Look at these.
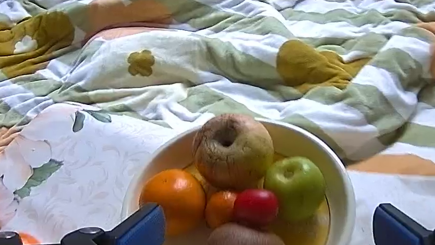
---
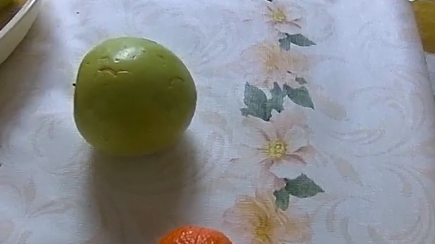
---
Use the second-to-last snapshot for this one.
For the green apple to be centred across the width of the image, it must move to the left.
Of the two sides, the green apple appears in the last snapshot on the left.
